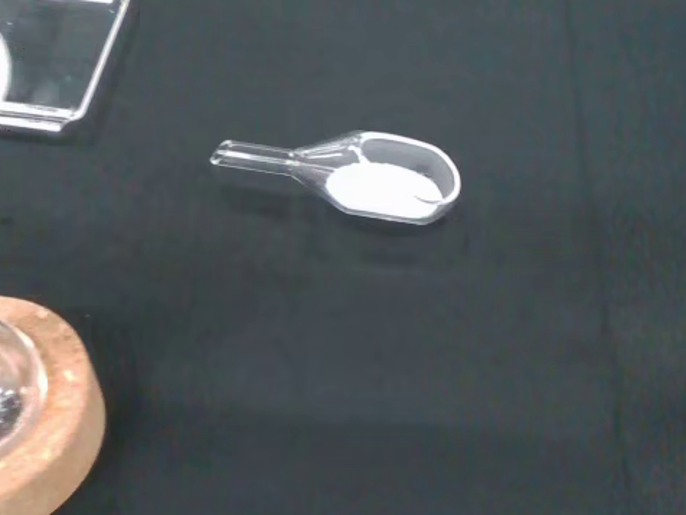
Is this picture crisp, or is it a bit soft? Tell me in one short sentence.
It's a bit soft and grainy, though the main shapes are still easy to make out.
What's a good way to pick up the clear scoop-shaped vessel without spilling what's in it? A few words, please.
Grip the narrow stem, keep it level
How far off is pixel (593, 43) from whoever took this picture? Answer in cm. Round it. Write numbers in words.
Forty-eight centimetres.
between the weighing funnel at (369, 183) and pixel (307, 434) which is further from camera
The weighing funnel at (369, 183).
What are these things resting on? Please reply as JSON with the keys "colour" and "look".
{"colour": "dark grey or black", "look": "flat and matte, with a faint crease or seam"}
